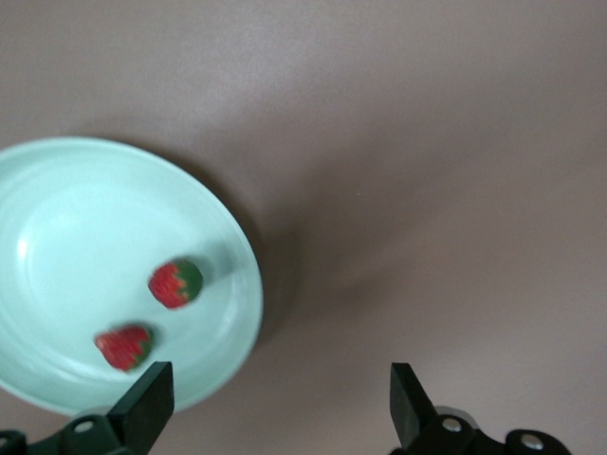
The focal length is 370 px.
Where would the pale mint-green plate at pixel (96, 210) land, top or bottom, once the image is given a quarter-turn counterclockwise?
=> bottom
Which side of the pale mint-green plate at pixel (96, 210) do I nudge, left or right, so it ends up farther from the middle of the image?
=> right
